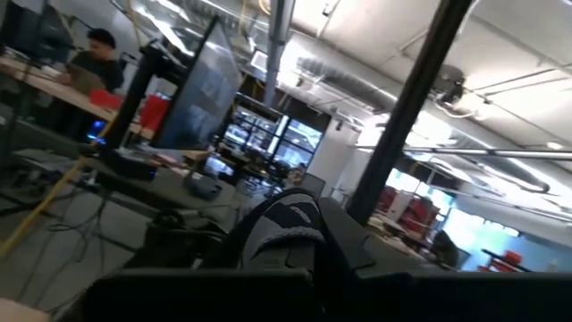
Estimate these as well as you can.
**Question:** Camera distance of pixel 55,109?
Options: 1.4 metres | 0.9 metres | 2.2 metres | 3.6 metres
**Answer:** 2.2 metres

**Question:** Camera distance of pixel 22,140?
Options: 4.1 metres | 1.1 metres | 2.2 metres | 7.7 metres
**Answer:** 2.2 metres

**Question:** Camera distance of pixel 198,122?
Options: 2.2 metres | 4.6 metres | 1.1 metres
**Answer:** 1.1 metres

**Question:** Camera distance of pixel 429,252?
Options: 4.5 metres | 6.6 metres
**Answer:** 4.5 metres

